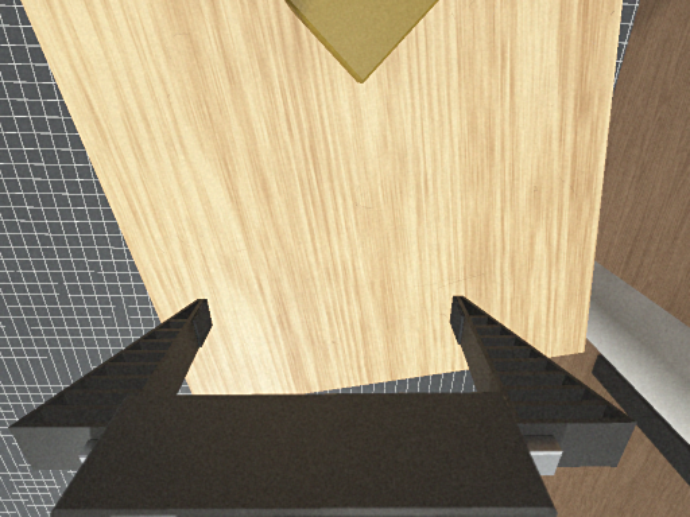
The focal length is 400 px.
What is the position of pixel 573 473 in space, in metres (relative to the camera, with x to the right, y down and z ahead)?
(1.002, 0.943, 1.736)

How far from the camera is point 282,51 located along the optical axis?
0.236 m

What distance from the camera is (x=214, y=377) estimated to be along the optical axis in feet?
1.106

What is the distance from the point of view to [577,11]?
231 mm

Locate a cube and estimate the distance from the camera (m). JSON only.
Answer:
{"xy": [360, 28], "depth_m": 0.185}

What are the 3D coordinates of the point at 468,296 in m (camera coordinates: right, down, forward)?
(0.097, 0.030, 0.310)

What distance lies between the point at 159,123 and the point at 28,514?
0.436 m

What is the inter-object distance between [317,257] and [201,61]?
0.146 m

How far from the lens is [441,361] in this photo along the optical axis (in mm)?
336

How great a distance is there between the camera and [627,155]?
1157 millimetres

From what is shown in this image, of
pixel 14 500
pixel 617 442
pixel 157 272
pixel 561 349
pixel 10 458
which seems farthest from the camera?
pixel 14 500

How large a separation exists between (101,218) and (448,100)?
0.248 m

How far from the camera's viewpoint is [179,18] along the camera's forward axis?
22.7cm

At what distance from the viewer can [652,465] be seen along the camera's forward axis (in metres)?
1.727

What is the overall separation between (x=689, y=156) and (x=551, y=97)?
50.58 inches

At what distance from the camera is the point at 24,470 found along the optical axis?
380mm

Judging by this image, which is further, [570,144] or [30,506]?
[30,506]

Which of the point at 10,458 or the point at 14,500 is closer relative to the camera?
the point at 10,458
